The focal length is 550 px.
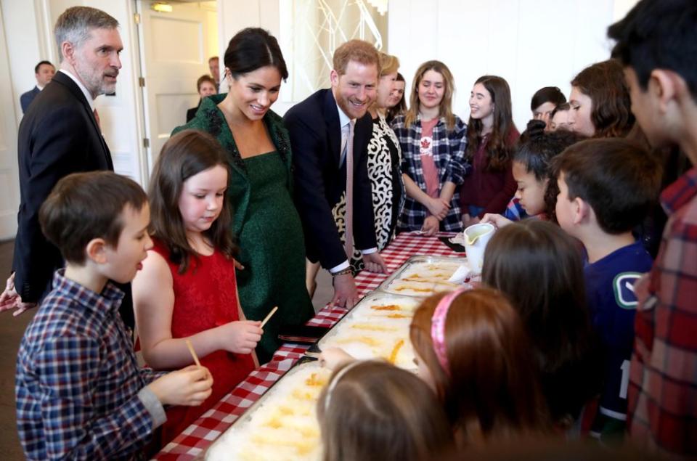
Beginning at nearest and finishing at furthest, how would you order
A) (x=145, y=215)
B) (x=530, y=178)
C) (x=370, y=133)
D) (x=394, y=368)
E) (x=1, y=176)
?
(x=394, y=368), (x=145, y=215), (x=530, y=178), (x=370, y=133), (x=1, y=176)

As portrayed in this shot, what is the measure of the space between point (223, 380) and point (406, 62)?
11.2 ft

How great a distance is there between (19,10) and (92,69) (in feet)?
13.6

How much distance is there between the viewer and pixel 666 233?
2.21 ft

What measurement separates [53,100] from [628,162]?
5.85 feet

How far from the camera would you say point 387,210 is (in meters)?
2.73

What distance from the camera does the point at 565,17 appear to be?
146 inches

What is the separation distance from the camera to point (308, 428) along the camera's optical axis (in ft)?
3.64

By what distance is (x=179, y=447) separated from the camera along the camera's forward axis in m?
1.09

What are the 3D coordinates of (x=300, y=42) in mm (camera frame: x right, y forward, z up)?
(-431, 4930, 1679)

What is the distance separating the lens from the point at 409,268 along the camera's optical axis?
2082 millimetres

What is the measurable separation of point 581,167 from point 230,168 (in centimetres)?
101

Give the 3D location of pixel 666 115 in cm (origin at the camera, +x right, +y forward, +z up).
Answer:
(42, 73, 15)

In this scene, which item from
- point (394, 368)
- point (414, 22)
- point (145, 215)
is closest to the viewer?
point (394, 368)

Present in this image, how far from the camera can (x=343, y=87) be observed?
2.12 meters

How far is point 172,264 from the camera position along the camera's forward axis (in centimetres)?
137

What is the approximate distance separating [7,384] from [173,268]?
2134 millimetres

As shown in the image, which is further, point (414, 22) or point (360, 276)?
point (414, 22)

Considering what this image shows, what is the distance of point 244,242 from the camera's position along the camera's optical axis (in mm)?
1781

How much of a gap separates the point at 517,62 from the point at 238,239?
2.92 m

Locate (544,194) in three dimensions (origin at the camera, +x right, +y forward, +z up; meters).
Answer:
(0.68, 1.90, 0.12)

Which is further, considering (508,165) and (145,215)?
(508,165)

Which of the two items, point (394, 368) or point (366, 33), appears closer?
point (394, 368)
